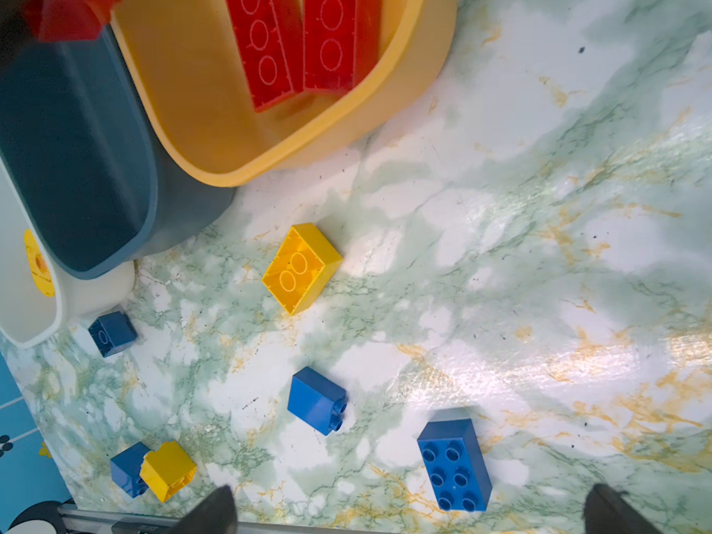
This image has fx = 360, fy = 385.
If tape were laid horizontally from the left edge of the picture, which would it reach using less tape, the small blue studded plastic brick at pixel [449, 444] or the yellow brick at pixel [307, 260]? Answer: The yellow brick.
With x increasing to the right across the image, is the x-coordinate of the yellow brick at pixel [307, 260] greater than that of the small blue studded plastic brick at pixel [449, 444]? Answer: No.
